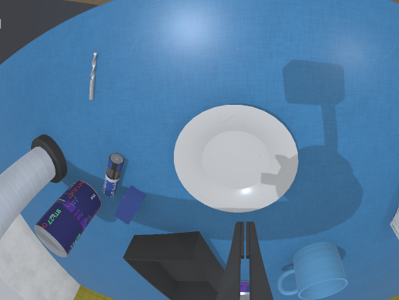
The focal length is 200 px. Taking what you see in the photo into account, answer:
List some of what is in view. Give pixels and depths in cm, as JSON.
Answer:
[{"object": "plate", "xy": [236, 158], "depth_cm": 22.8}, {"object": "mug", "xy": [316, 270], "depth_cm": 23.4}, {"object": "bin", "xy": [177, 274], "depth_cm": 39.6}, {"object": "battery", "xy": [112, 174], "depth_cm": 26.1}, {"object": "can", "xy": [68, 218], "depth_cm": 24.8}, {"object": "block", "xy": [130, 205], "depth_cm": 27.1}]

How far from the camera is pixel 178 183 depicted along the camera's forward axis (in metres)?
0.268

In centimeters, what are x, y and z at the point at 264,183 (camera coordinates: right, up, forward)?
(7.8, -4.0, 23.3)

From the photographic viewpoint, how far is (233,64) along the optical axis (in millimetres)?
185

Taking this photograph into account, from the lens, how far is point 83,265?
544 millimetres

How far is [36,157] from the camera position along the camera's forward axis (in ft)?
0.852

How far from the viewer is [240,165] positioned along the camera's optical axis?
0.758ft

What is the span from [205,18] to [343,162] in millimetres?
229

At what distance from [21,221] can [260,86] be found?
0.860 meters

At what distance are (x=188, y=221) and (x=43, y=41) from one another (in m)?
0.358

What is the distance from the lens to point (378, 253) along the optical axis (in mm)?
271

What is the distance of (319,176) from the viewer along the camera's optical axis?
0.220 m

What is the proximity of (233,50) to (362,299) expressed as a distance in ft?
2.720

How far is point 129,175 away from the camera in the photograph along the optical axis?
0.926 ft

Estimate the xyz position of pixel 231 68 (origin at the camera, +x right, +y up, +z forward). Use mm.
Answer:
(30, 81, 187)
